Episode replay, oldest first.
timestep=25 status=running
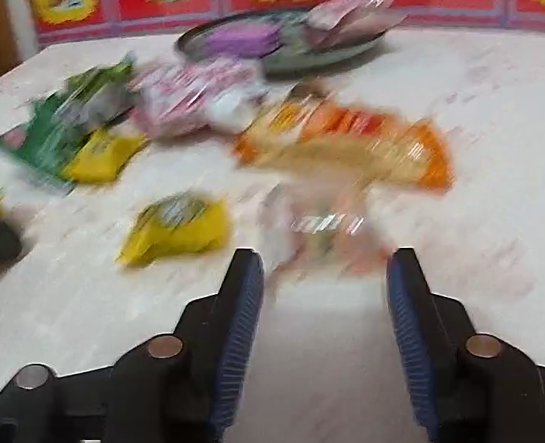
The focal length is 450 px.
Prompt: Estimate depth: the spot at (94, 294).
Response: 16.3 cm, roughly.

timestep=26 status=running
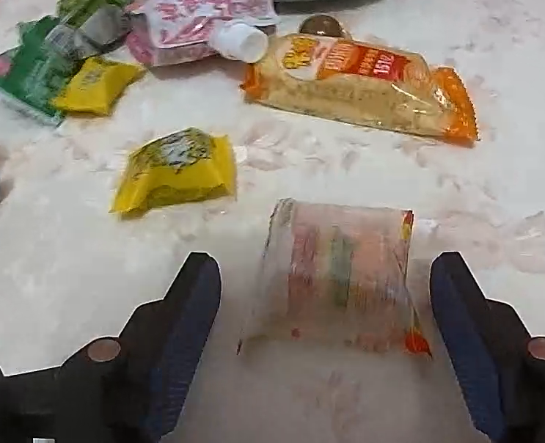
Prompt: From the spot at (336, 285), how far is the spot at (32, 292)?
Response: I'd say 9.9 cm.

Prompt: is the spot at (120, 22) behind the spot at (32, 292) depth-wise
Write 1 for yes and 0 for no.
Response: 1

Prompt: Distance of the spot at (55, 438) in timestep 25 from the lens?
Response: The camera is 6.5 cm from the spot at (55, 438) in timestep 25.

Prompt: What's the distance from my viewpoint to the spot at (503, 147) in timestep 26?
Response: Roughly 16.2 cm from the viewpoint.

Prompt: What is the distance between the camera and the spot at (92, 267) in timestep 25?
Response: Approximately 17.5 cm.

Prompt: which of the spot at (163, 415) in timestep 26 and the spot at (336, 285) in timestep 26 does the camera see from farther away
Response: The spot at (336, 285) in timestep 26.

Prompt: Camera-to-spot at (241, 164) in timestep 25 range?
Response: Close to 22.0 cm.

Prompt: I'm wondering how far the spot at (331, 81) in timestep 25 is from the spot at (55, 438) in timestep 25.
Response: roughly 26.9 cm

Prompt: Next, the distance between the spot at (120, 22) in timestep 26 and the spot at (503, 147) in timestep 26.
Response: Around 21.4 cm.

